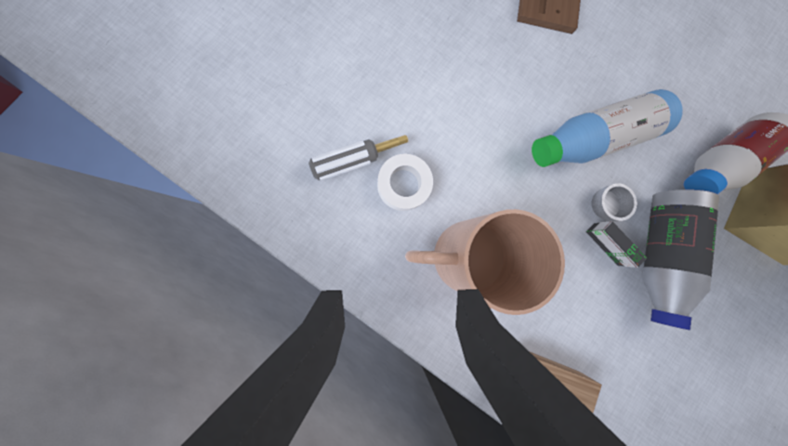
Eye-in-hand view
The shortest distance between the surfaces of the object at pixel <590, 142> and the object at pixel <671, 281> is 6 centimeters.
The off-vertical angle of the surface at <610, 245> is 1 deg.
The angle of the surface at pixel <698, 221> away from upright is 70 deg.
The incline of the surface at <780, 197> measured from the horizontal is 90 deg.
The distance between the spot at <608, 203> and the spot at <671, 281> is 9 centimeters.
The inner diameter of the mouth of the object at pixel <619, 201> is 3 centimeters.
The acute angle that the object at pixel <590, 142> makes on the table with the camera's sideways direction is 20 deg.
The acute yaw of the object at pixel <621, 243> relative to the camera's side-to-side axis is 46 deg.
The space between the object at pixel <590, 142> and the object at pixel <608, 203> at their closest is 3 centimeters.
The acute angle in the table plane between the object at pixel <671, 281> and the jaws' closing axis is 78 deg.
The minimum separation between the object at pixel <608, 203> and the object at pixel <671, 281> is 2 centimeters.
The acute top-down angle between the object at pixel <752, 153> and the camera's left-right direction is 35 deg.
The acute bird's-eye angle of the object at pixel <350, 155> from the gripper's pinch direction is 20 deg.
